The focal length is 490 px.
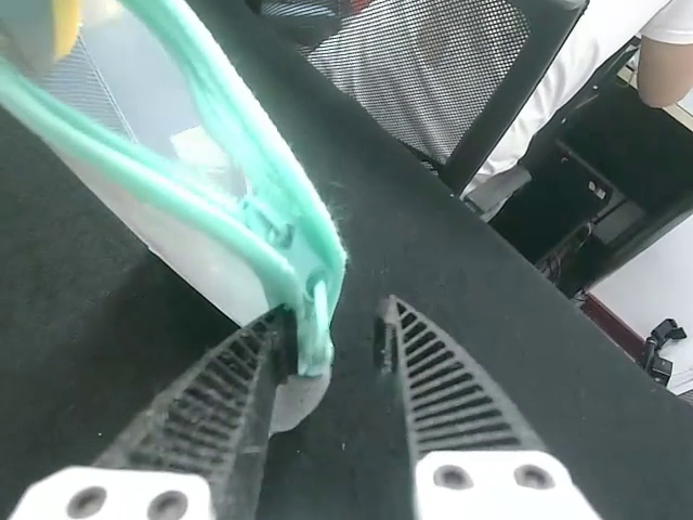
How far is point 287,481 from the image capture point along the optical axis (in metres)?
0.245

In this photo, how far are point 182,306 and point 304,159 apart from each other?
0.184 metres

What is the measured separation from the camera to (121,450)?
83mm

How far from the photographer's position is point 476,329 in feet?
1.193

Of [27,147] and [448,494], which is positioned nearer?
[448,494]

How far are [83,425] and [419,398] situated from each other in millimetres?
191

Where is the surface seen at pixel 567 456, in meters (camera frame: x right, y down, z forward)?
(0.148, 0.132, 0.321)

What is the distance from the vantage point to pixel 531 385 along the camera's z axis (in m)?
0.349

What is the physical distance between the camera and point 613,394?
374 millimetres

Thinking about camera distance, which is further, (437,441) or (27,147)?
(27,147)

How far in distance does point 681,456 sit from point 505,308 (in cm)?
16.3

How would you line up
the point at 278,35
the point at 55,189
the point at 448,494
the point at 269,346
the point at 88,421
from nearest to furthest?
the point at 448,494 < the point at 269,346 < the point at 88,421 < the point at 55,189 < the point at 278,35

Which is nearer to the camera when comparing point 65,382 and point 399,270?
point 65,382

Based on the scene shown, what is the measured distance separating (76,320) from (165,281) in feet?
0.168

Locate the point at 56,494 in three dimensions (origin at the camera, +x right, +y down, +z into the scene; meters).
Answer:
(-0.041, 0.035, 0.071)

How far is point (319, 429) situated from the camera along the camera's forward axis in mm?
268

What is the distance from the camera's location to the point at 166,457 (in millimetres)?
83

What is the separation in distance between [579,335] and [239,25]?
0.448 metres

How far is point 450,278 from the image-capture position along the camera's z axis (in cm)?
39.0

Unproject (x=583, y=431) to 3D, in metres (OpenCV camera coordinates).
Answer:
(0.167, 0.123, 0.339)

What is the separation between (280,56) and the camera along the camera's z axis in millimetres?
514

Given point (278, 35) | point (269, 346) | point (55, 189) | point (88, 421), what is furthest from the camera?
point (278, 35)

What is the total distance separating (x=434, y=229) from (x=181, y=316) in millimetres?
232
